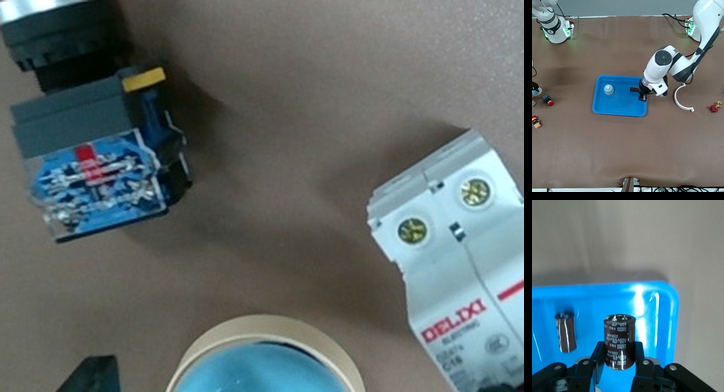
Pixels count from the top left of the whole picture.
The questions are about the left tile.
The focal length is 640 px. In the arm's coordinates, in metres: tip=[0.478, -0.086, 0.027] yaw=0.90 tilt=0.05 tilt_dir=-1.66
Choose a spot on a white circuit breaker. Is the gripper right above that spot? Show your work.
White circuit breaker: at (518, 302)
Going straight down, the gripper lands at: (317, 307)
Gap right in the image ≈ 0.047 m
Gap up in the image ≈ 0.029 m
Image right, in the arm's axes = (cos(yaw), sin(yaw)) = (cos(0.90), sin(0.90)) = (0.622, 0.783)
Image up, in the arm's axes = (-sin(yaw), cos(yaw)) = (-0.783, 0.622)
Move = gap right × image right + gap up × image up = 0.047 × (0.622, 0.783) + 0.029 × (-0.783, 0.622) = (0.007, 0.055) m
New position = tip + move = (0.478, -0.086) + (0.007, 0.055) = (0.485, -0.031) m
Length of the move = √(0.007² + 0.055²) = 0.055 m
Lined up (within 0.02 m)? 0.055 ≥ 0.02, so no
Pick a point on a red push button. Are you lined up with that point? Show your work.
Red push button: at (64, 90)
Going straight down, the gripper lands at: (317, 307)
Gap right in the image ≈ -0.062 m
Gap up in the image ≈ 0.071 m
Image right, in the arm's axes = (cos(yaw), sin(yaw)) = (cos(0.90), sin(0.90)) = (0.622, 0.783)
Image up, in the arm's axes = (-sin(yaw), cos(yaw)) = (-0.783, 0.622)
Move = gap right × image right + gap up × image up = -0.062 × (0.622, 0.783) + 0.071 × (-0.783, 0.622) = (-0.094, -0.004) m
New position = tip + move = (0.478, -0.086) + (-0.094, -0.004) = (0.384, -0.090) m
Length of the move = √((-0.094)² + (-0.004)²) = 0.094 m
Lined up (within 0.02 m)? 0.094 ≥ 0.02, so no
